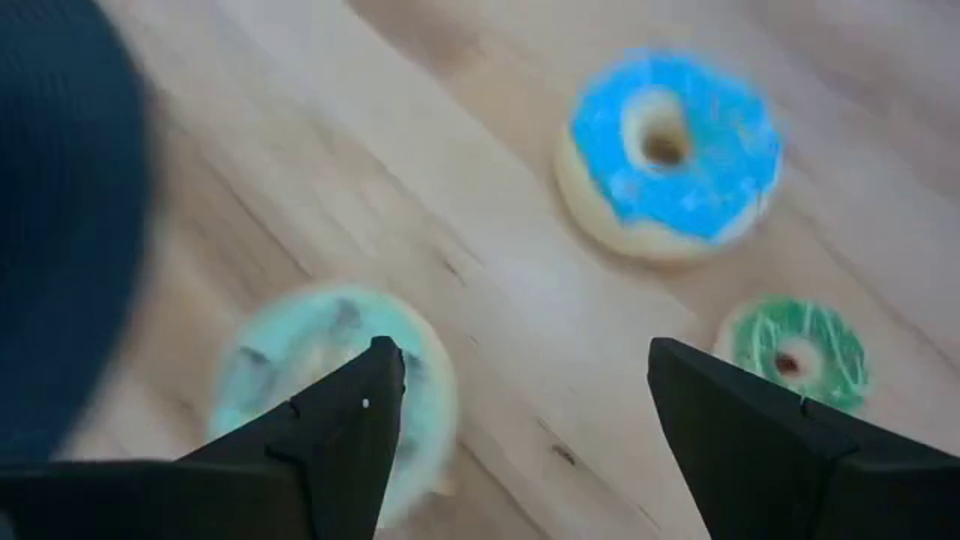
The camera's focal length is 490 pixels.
Q1. If the blue-iced donut at (668, 155) were pushed sideways toward the image's middle, would it go right or left?
A1. left

Q2. Sweeping left in the camera image, does the gripper travel away from or toward the blue-iced donut at (668, 155)?
A2. away from

